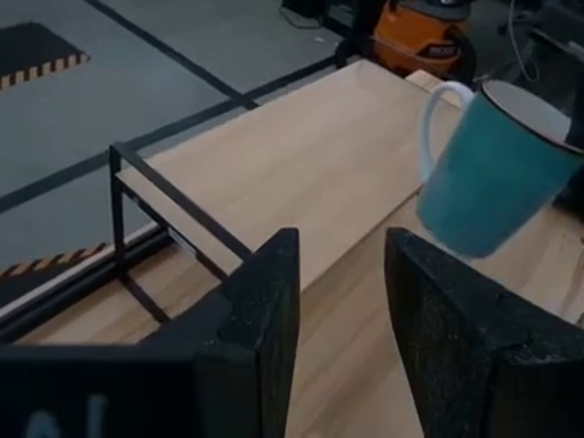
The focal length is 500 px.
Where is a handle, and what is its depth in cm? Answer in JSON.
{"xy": [424, 145], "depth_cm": 52.6}
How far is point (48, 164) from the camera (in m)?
1.827
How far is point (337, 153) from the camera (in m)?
0.519
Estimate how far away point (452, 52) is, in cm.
276.7
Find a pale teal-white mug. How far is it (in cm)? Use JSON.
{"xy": [508, 164], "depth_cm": 34.1}
